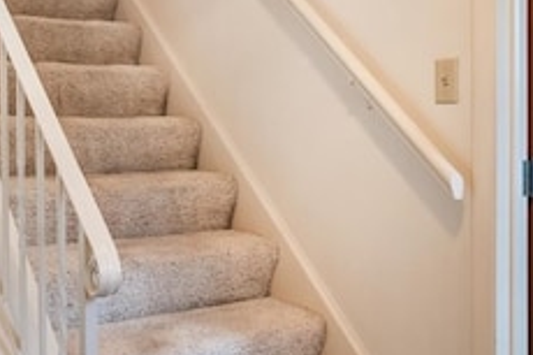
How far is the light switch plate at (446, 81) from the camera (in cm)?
180.5
